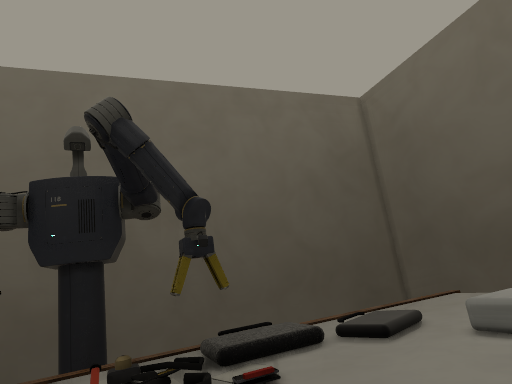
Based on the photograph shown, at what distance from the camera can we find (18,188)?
6.664 feet

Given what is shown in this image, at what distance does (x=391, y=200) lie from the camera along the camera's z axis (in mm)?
2972

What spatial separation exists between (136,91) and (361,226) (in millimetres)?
2069

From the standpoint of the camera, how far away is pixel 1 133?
207.8 cm

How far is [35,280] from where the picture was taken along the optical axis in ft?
6.357

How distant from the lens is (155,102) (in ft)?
8.213

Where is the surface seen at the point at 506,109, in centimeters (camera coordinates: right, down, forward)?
(152.9, -50.4, 208.7)

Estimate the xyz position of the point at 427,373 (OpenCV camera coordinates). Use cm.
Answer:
(28.5, 30.1, 56.8)

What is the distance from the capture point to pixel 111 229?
122.5 centimetres

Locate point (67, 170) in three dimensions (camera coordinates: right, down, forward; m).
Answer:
(-1.190, -0.136, 2.158)

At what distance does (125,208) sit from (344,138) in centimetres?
229.3

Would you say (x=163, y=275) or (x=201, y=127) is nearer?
(x=163, y=275)

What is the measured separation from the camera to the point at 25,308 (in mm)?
1886

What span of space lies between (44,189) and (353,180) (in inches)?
94.42

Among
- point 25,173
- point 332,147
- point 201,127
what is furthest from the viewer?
point 332,147

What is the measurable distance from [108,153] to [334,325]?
0.905 metres

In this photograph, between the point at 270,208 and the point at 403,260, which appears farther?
the point at 403,260

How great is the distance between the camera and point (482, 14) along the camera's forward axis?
2198mm

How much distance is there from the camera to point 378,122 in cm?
307.9

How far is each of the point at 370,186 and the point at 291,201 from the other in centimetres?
82.3

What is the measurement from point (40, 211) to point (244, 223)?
58.52 inches

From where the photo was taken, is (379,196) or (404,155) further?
(379,196)

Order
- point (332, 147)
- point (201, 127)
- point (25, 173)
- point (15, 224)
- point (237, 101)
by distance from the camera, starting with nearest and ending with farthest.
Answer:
1. point (15, 224)
2. point (25, 173)
3. point (201, 127)
4. point (237, 101)
5. point (332, 147)
